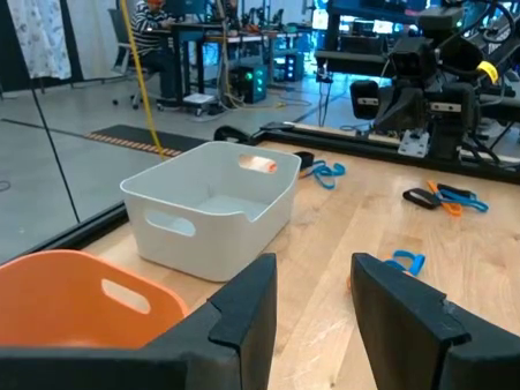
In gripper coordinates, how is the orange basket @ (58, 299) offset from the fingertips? left 17.4 centimeters, then down 9.9 centimeters, then forward 13.7 centimeters
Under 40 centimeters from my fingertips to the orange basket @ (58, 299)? yes
